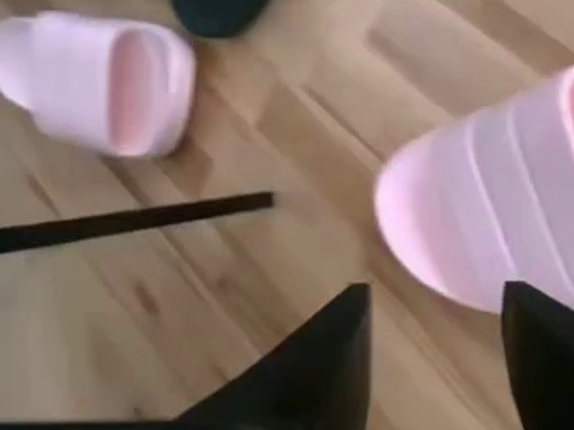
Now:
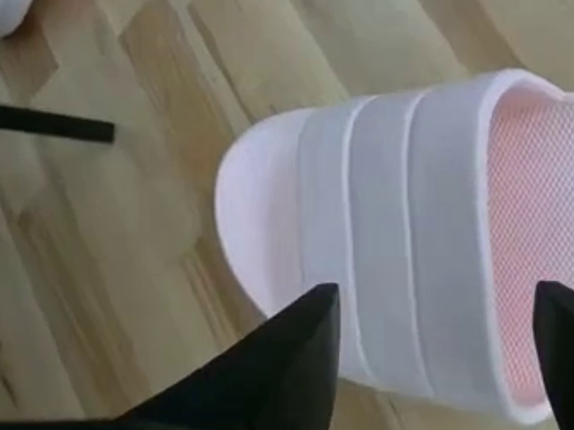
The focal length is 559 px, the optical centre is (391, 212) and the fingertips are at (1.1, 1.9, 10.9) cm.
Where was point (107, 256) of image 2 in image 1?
[296, 292]
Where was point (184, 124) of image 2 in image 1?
[328, 175]
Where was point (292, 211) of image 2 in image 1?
[443, 215]
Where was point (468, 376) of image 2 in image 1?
out of view
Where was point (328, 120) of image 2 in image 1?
[449, 141]
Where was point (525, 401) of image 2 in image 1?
out of view
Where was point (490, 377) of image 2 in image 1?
out of view
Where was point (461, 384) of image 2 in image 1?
out of view
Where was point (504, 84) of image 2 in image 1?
[571, 77]
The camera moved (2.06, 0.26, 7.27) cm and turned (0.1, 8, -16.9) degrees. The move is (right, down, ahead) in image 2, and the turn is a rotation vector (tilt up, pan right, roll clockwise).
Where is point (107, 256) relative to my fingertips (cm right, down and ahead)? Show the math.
In image 1: (296, 292)
Lens distortion: small
With the camera's turn undone = (296, 292) rotated by (-0.1, -8, 16.9) degrees = (194, 252)
Shift in x = 194 − 107 = 87 px
Pixels from centre = 194 − 391 = -197 px
Depth = (focal length × move right − pixels from centre × move ahead) ÷ shift = (559 × 2.06 − (-197) × 7.27) ÷ 87 = (1151.54 − (-1432.19)) ÷ 87 = 2583.73 ÷ 87 = 29.7 cm
Right of the camera = (x − centre x) × depth ÷ focal length = (107 − 391) × 29.7 ÷ 559 = -15.1 cm
Down from the camera = (y − centre y) × depth ÷ focal length = (256 − 212) × 29.7 ÷ 559 = 2.3 cm
From the fingertips = (right, down, depth) − fingertips = (-15.1, 2.3, 29.7) − (1.1, 1.9, 10.9) = (-16.2, 0.4, 18.8) cm
Between the fingers? no
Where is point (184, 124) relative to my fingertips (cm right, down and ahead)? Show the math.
In image 1: (328, 175)
Lens distortion: small
With the camera's turn undone = (328, 175) rotated by (-0.1, -8, 16.9) degrees = (262, 146)
Shift in x = 262 − 184 = 78 px
Pixels from centre = 262 − 391 = -129 px
Depth = (focal length × move right − pixels from centre × move ahead) ÷ shift = (559 × 2.06 − (-129) × 7.27) ÷ 78 = (1151.54 − (-937.83)) ÷ 78 = 2089.37 ÷ 78 = 26.8 cm
Right of the camera = (x − centre x) × depth ÷ focal length = (184 − 391) × 26.8 ÷ 559 = -9.9 cm
Down from the camera = (y − centre y) × depth ÷ focal length = (124 − 212) × 26.8 ÷ 559 = -4.2 cm
From the fingertips = (right, down, depth) − fingertips = (-9.9, -4.2, 26.8) − (1.1, 1.9, 10.9) = (-11.0, -6.1, 15.9) cm
Between the fingers? no
